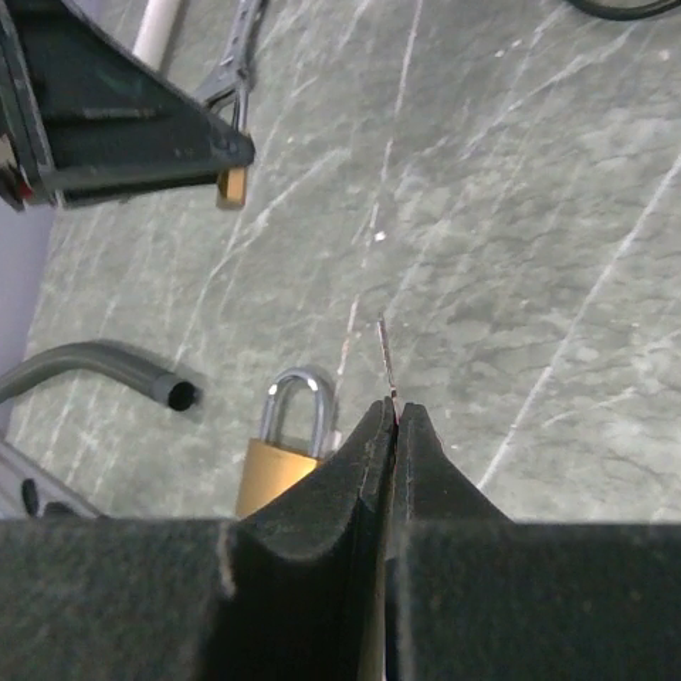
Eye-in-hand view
Is the padlock located at (280, 467) further left than the gripper is? (yes/no)
yes
What is the forward (approach-axis) distance from the jaw tips to the padlock located at (280, 467)? Report lengths in metres. Round it.
around 0.10 metres
